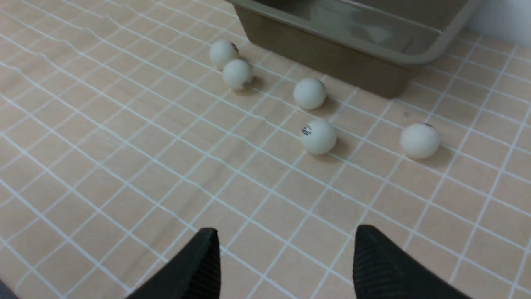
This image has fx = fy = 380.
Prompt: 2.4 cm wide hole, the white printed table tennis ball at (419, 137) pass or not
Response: no

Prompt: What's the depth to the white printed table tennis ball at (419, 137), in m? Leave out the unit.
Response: 0.397

